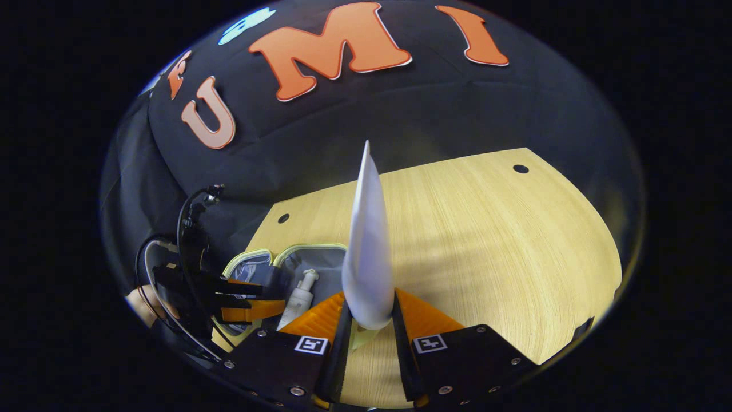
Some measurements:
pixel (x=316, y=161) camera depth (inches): 21.9
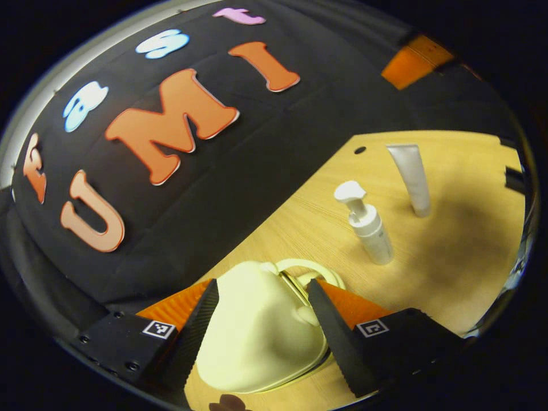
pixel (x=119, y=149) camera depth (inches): 15.6
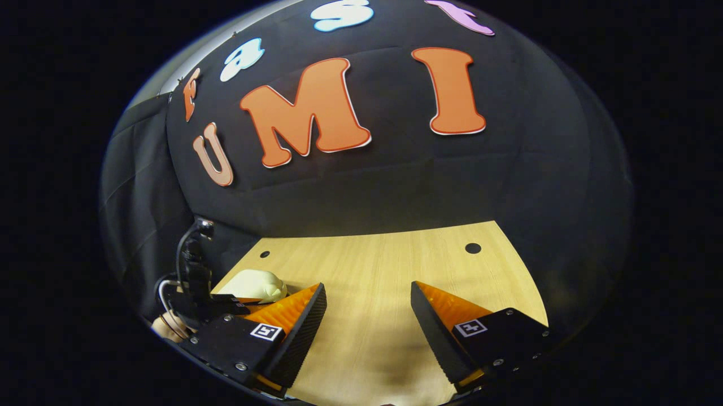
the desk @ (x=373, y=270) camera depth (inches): 20.6
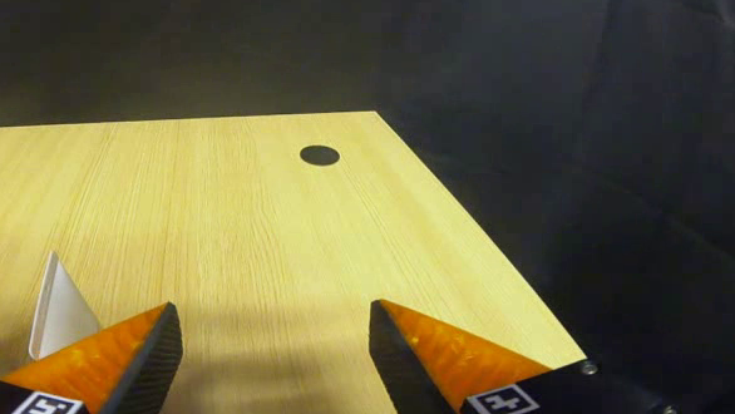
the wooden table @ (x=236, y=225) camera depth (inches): 15.6
